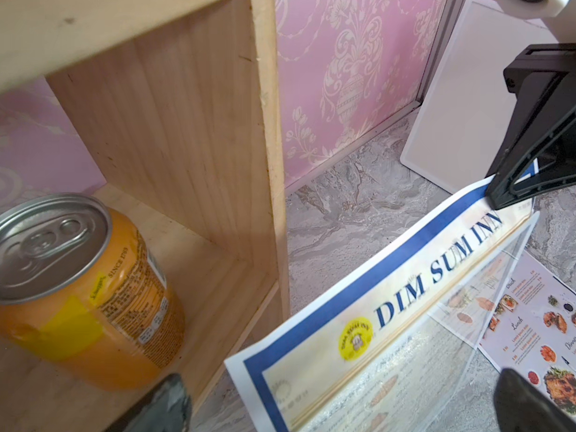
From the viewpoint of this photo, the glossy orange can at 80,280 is 0.149 metres away.
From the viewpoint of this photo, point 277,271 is 0.259 metres away.
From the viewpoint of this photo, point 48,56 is 0.076 metres away.
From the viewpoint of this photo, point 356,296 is 0.141 metres away.
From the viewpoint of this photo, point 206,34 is 0.141 metres away.
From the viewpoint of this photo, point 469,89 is 0.518 metres away.
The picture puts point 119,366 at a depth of 0.193 metres.
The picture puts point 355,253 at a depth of 0.534 metres.
